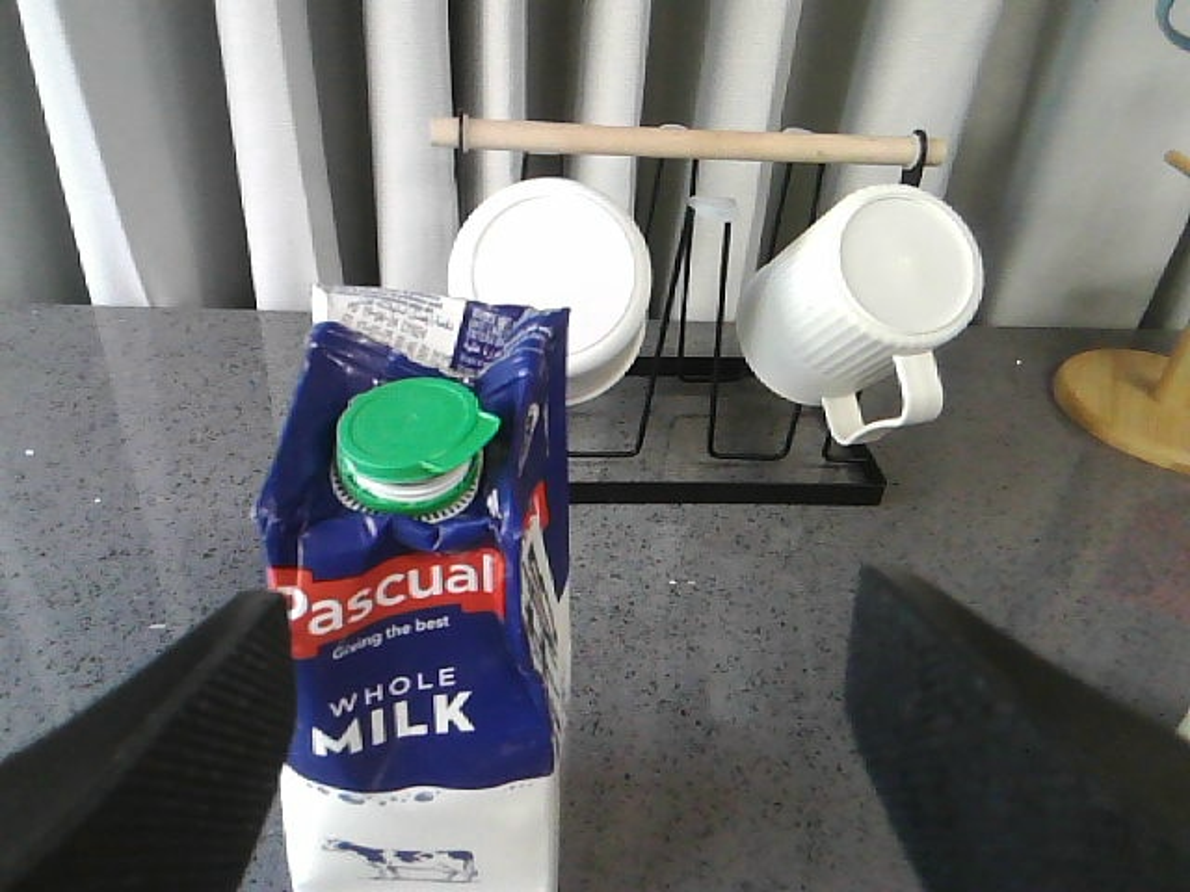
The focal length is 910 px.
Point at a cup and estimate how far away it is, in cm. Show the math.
Position in the image: (878, 283)
Endpoints: (784, 397), (973, 237)
Span in the image = sqrt((973 - 784)^2 + (397 - 237)^2) = 248 px
Physical span ≈ 11.4 cm
Depth = focal length * physical span / span in the image = 910 * 11.4 / 248 = 41.8 cm
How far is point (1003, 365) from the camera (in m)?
0.627
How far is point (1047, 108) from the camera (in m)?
0.604
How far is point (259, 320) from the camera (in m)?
0.603
